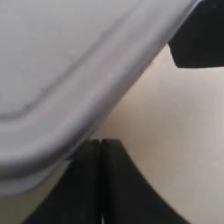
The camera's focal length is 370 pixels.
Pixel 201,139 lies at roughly 188mm from the camera.
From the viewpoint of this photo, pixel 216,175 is 185mm away.
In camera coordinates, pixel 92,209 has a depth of 81mm.
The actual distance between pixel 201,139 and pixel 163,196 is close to 37mm.
